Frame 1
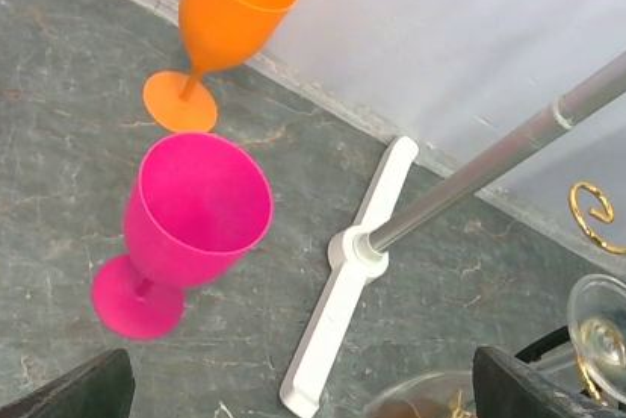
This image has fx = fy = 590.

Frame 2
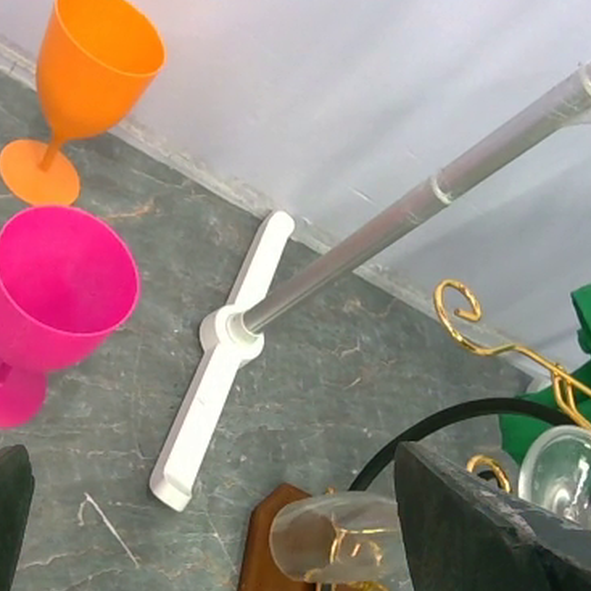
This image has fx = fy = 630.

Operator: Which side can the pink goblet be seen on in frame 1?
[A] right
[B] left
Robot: B
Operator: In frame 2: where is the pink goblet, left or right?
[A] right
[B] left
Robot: B
